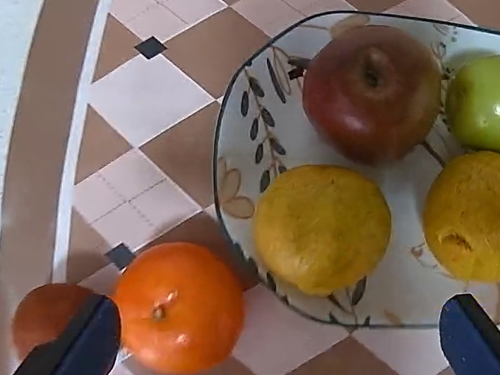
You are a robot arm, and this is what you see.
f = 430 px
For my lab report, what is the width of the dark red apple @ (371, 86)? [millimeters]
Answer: I'd put it at 58 millimeters.
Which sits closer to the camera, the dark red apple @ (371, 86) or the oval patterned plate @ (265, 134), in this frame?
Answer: The dark red apple is closer to the camera.
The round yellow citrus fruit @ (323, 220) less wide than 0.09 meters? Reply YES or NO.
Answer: YES
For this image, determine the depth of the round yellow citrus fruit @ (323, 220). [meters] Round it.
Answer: Somewhere near 0.16 meters.
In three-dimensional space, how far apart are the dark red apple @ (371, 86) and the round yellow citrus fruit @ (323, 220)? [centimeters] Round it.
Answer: Straight line: 6 centimeters.
